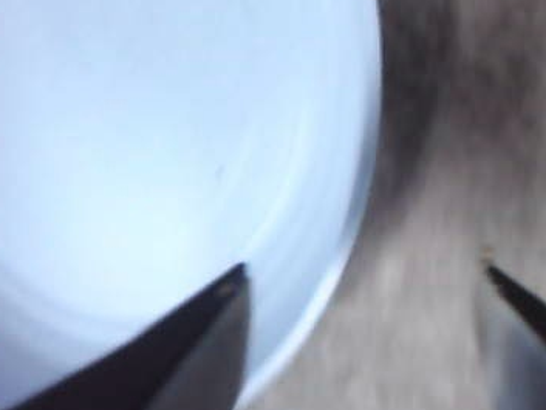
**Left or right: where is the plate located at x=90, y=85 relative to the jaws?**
Relative to my fingers, the plate located at x=90, y=85 is on my left.

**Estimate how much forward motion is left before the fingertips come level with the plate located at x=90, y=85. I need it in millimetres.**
The axial distance from the jaws to the plate located at x=90, y=85 is 75 millimetres.

